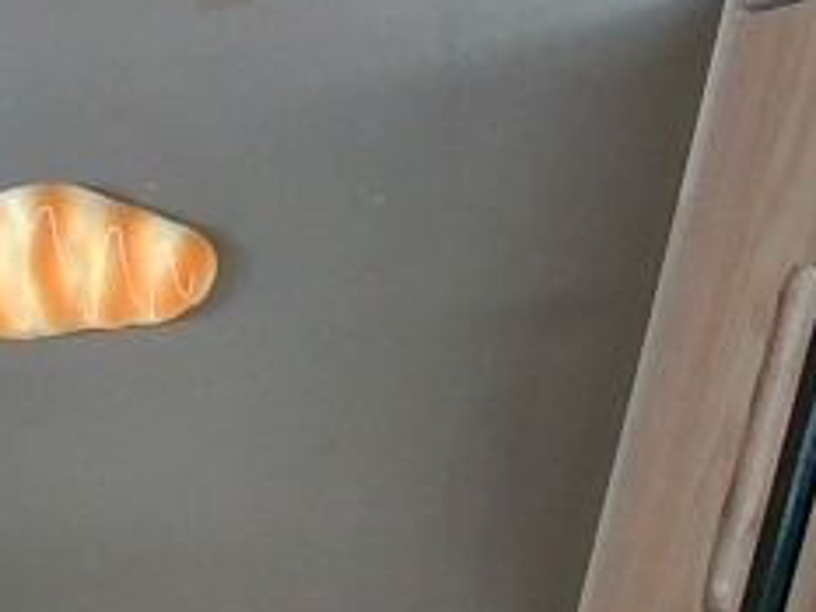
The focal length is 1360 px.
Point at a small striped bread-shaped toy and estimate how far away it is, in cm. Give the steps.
Location: (54, 257)
Edge pixels: (38, 187), (56, 333)
Span in pixels = sqrt((56 - 38)^2 + (333 - 187)^2) = 147 px
Actual span: about 6.0 cm
Distance from the camera = focal length * actual span / span in pixels = 1360 * 6.0 / 147 = 55.5 cm
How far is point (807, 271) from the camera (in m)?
0.433
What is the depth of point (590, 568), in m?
0.607
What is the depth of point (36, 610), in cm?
60.8
